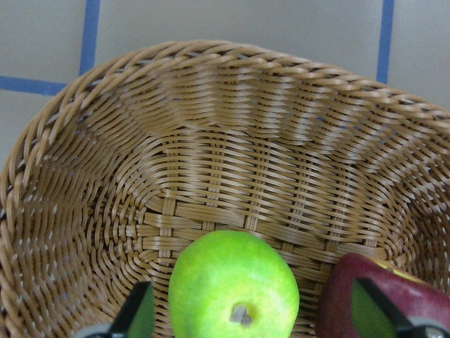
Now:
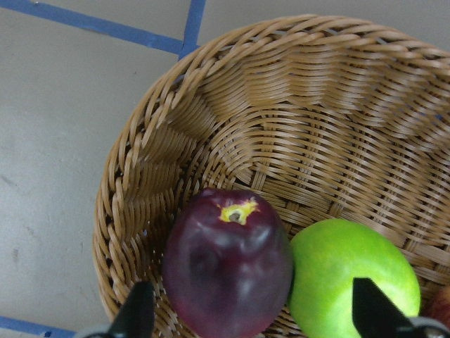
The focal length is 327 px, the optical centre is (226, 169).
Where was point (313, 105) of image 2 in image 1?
[210, 126]
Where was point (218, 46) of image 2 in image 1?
[87, 79]
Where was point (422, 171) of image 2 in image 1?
[326, 173]
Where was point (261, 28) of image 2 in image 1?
[126, 59]
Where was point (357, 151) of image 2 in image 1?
[260, 163]
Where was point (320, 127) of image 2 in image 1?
[221, 146]
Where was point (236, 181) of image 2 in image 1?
[147, 210]
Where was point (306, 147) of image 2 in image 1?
[210, 167]
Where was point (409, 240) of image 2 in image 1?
[328, 241]
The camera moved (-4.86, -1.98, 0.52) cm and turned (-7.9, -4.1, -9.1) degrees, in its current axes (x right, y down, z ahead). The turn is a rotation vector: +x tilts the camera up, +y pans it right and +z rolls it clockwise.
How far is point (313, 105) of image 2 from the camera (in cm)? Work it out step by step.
Same point in image 1: (210, 126)
Lens distortion: small
Corrected for the turn = (210, 126) rotated by (7.9, 4.1, 9.1) degrees = (244, 79)
Shift in x = 244 - 313 = -69 px
Pixels from centre = 244 - 226 = 18 px
Depth = (focal length * move right - pixels from centre * move ahead) / shift = (327 * (-4.86) - 18 * 0.52) / (-69) = (-1589.22 - 9.36) / (-69) = -1598.58 / (-69) = 23.2 cm
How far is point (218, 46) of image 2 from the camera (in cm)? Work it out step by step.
Same point in image 1: (87, 79)
Lens distortion: small
Corrected for the turn = (87, 79) rotated by (7.9, 4.1, 9.1) degrees = (127, 11)
Shift in x = 127 - 218 = -91 px
Pixels from centre = 127 - 226 = -99 px
Depth = (focal length * move right - pixels from centre * move ahead) / shift = (327 * (-4.86) - (-99) * 0.52) / (-91) = (-1589.22 - (-51.48)) / (-91) = -1537.74 / (-91) = 16.9 cm
